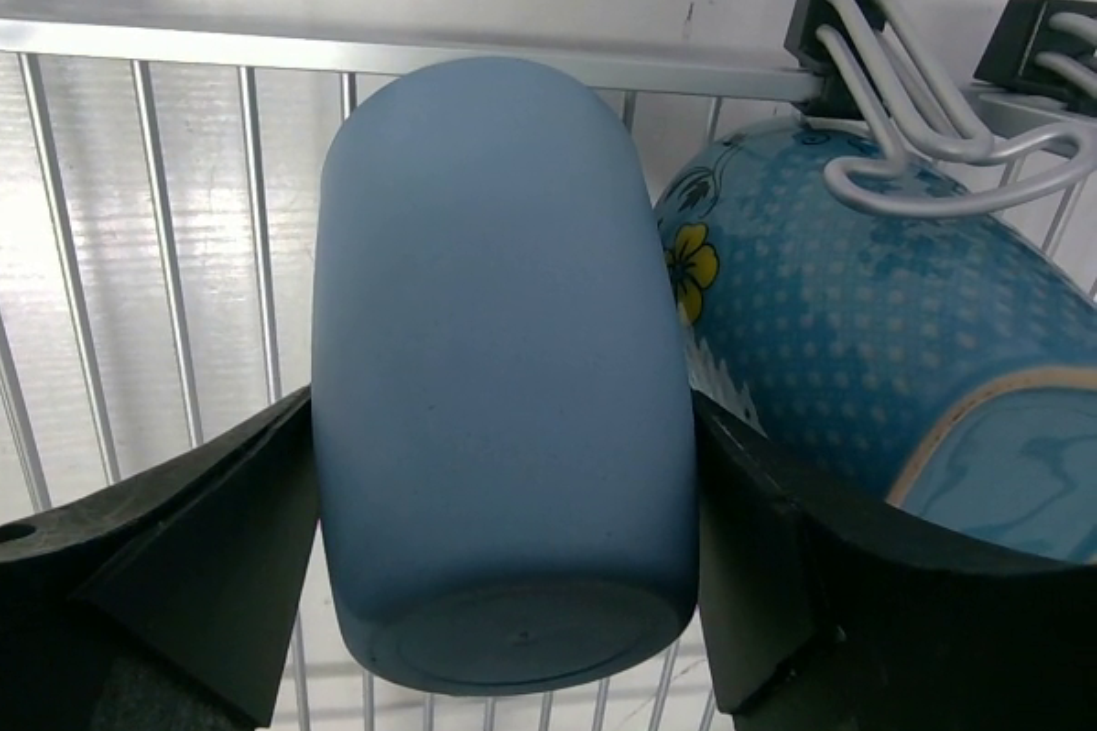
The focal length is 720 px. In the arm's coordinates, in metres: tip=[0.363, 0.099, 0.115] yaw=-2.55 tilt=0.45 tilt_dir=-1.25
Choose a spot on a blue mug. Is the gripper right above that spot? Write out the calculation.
Blue mug: pixel (916, 356)
Going straight down, the gripper lands at: (499, 404)
Offset right in the image ~ 0.064 m
Offset up in the image ~ 0.026 m
Image right, in the arm's axes = (cos(yaw), sin(yaw)) = (cos(-2.55), sin(-2.55)) = (-0.830, -0.558)
Image up, in the arm's axes = (-sin(yaw), cos(yaw)) = (0.558, -0.830)
Move = offset right * image right + offset up * image up = 0.064 * (-0.830, -0.558) + 0.026 * (0.558, -0.830) = (-0.039, -0.057) m
New position = tip + move = (0.363, 0.099) + (-0.039, -0.057) = (0.324, 0.042) m
Length of the move = sqrt((-0.039)**2 + (-0.057)**2) = 0.069 m
Lined up (within 0.02 m)? 0.069 >= 0.02, so no
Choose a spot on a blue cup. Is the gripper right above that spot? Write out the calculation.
Blue cup: pixel (500, 392)
Going straight down, the gripper lands at: (499, 404)
Offset right in the image ~ -0.002 m
Offset up in the image ~ 0.026 m
Image right, in the arm's axes = (cos(yaw), sin(yaw)) = (cos(-2.55), sin(-2.55)) = (-0.830, -0.558)
Image up, in the arm's axes = (-sin(yaw), cos(yaw)) = (0.558, -0.830)
Move = offset right * image right + offset up * image up = -0.002 * (-0.830, -0.558) + 0.026 * (0.558, -0.830) = (0.016, -0.020) m
New position = tip + move = (0.363, 0.099) + (0.016, -0.020) = (0.379, 0.079) m
Length of the move = sqrt(0.016**2 + (-0.020)**2) = 0.026 m
Lined up (within 0.02 m)? 0.026 >= 0.02, so no
